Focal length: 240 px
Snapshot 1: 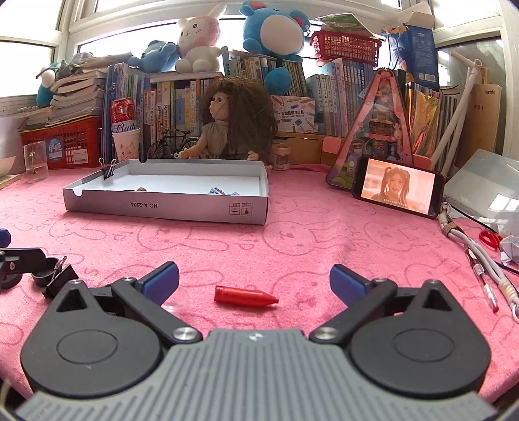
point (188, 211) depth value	28.0cm
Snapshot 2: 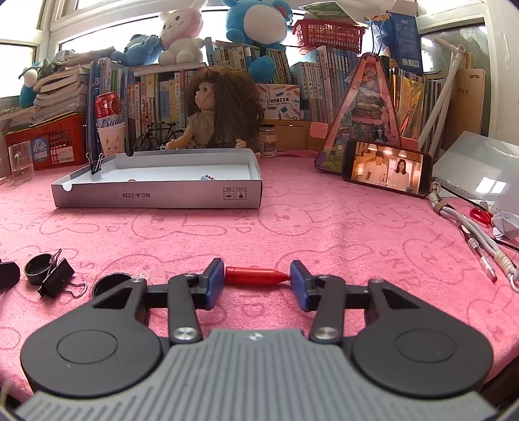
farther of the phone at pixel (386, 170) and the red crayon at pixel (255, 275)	The phone
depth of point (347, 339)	5.4cm
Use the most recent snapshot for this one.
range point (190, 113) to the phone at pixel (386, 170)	46.4cm
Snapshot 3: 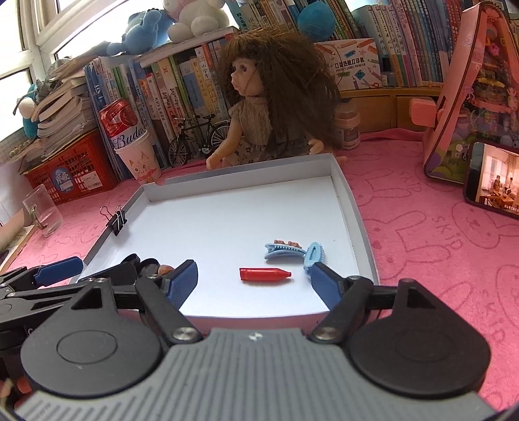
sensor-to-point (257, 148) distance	38.2cm
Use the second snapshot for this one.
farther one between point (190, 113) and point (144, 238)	Point (190, 113)
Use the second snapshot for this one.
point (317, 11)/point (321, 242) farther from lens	Point (317, 11)
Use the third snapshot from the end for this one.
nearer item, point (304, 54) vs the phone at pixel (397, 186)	The phone at pixel (397, 186)
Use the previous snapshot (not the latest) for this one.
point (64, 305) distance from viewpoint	11.9cm
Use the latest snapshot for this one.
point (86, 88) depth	40.6cm
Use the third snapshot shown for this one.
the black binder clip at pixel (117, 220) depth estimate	29.6cm
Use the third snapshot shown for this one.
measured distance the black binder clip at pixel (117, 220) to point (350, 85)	43.8cm
